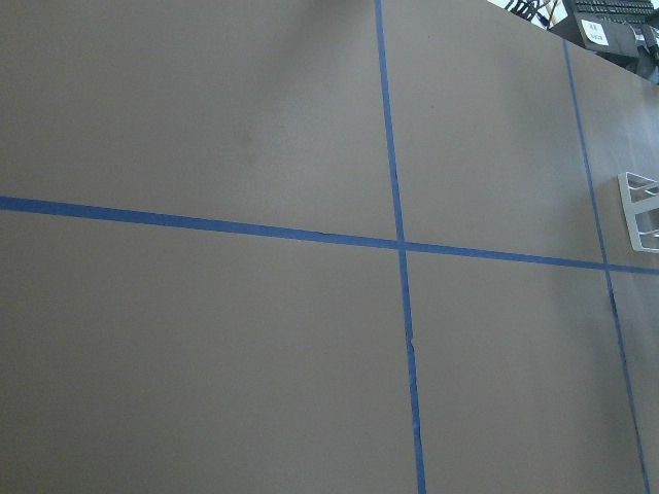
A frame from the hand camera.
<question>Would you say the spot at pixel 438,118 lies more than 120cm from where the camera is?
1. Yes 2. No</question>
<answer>2</answer>
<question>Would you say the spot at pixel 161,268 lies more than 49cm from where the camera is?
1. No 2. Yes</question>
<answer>1</answer>
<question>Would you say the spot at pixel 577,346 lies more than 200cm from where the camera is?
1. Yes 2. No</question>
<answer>2</answer>
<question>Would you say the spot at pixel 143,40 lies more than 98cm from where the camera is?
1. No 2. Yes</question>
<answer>1</answer>
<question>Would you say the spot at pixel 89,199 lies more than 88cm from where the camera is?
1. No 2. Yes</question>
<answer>1</answer>
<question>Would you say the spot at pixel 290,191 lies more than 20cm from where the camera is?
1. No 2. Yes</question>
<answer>2</answer>
